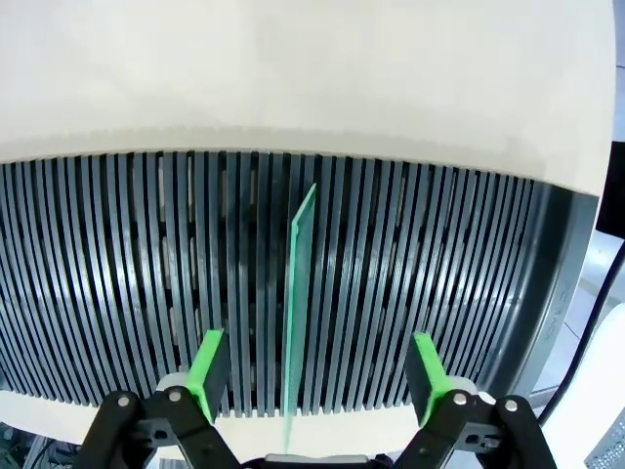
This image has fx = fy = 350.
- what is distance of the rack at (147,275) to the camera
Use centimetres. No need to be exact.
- ~18 cm
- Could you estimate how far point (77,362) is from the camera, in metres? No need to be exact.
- ~0.19 m
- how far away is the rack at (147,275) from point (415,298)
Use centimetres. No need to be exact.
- ~16 cm
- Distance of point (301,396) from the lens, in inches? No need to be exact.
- ~9 in
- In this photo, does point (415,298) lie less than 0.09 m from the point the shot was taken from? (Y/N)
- N
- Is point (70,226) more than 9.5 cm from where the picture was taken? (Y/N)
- Y
